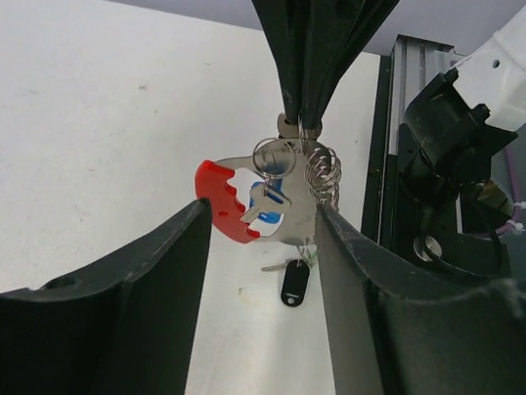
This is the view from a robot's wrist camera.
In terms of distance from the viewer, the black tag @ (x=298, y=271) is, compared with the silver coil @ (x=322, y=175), farther.
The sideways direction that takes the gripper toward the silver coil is right.
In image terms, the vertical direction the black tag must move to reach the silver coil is up.
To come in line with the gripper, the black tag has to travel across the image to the left.
